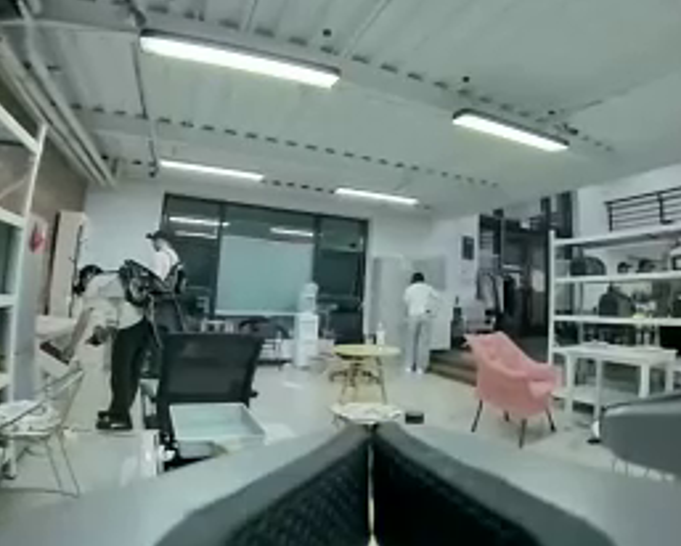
depth reading for pixel x=459, y=205 ... 490 cm.
estimated depth of pixel x=541, y=104 ... 313 cm.
camera-to-pixel x=54, y=194 distance ... 414 cm.
pixel x=382, y=242 distance from lens ... 524 cm.
pixel x=335, y=78 distance from viewpoint ... 233 cm.
far object pixel x=295, y=131 vs pixel x=149, y=78 ... Pixel x=295, y=131.
